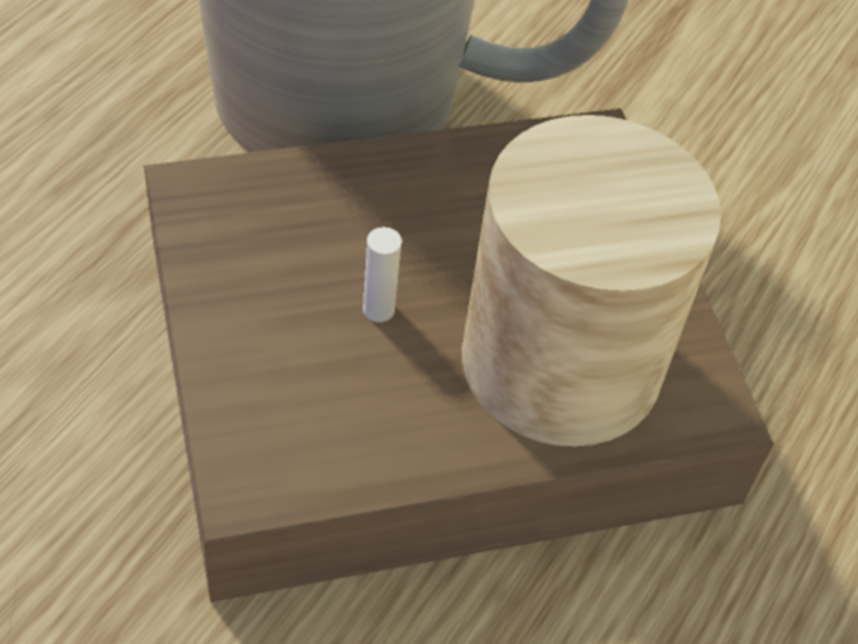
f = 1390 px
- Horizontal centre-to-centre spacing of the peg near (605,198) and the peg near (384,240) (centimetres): 4.5 cm
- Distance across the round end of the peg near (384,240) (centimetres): 0.7 cm
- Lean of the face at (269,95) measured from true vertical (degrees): 4°
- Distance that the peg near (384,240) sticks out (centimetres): 2.5 cm
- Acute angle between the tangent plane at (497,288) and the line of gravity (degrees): 0°
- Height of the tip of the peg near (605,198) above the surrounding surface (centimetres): 5.6 cm
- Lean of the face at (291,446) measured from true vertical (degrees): 90°
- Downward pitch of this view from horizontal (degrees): 53°
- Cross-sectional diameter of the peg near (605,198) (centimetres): 4.7 cm
